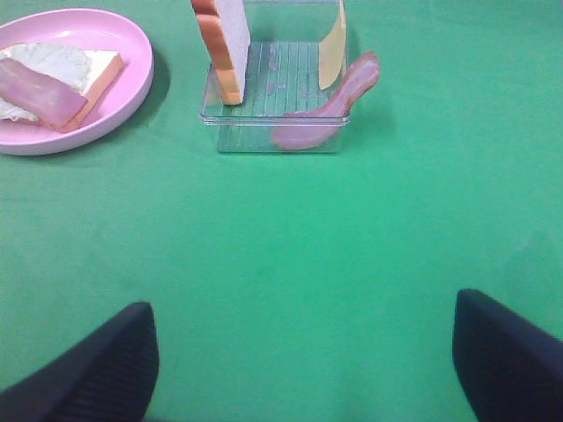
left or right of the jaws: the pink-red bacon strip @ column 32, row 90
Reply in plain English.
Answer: From what I can see, left.
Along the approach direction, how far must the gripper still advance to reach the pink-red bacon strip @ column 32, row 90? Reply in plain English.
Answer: Something like 35.0 cm.
